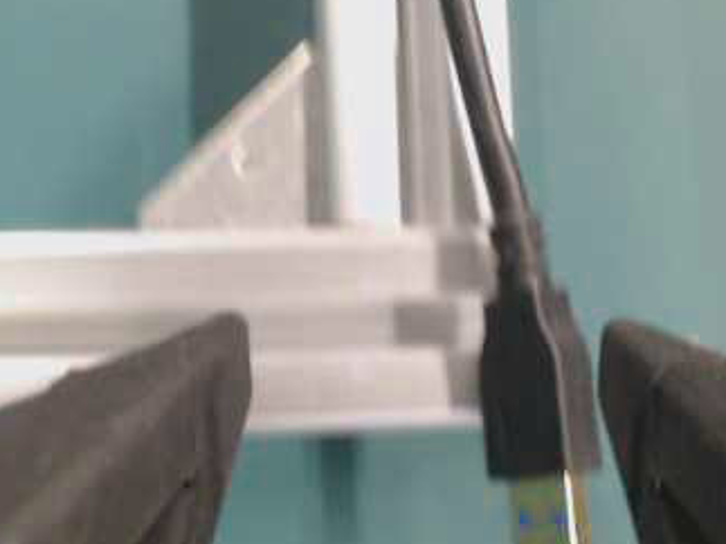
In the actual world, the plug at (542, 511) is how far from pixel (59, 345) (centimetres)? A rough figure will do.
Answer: 8 cm
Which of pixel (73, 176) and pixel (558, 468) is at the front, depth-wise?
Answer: Pixel (558, 468)
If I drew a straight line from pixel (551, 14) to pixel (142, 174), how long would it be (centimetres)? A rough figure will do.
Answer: 8 cm
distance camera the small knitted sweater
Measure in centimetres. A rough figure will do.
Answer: No small knitted sweater in this image
